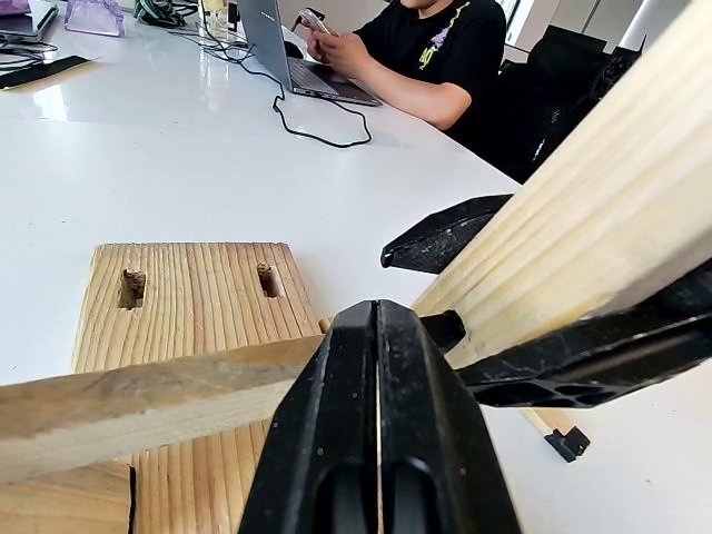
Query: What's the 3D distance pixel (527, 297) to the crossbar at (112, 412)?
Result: They're about 0.12 metres apart.
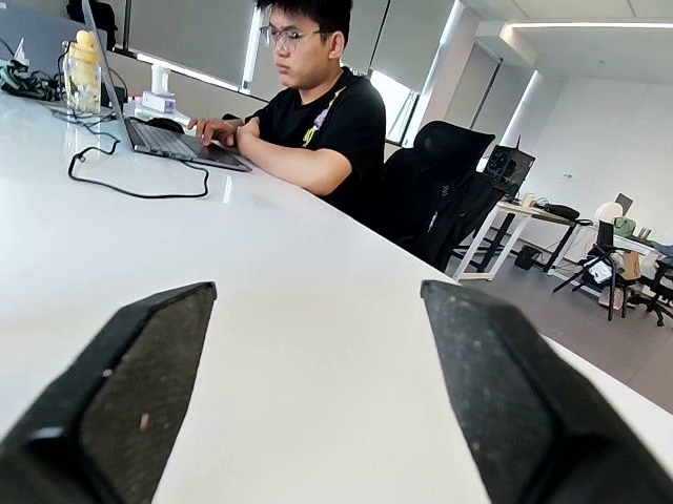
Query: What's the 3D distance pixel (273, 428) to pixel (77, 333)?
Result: They're about 0.11 metres apart.
